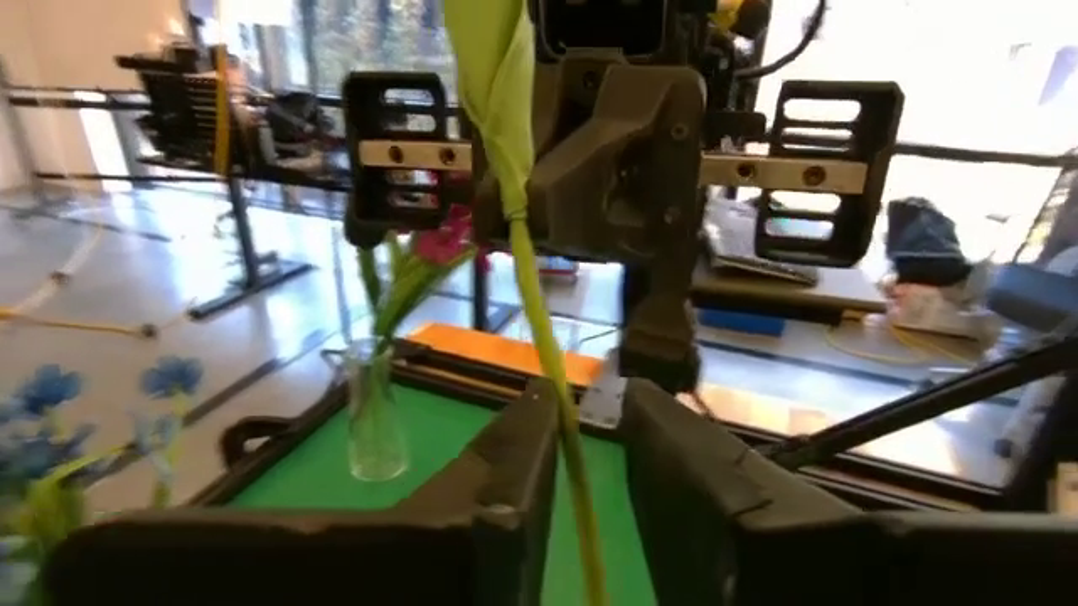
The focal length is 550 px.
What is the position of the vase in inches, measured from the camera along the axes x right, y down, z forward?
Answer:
(-6.6, 4.8, 21.5)
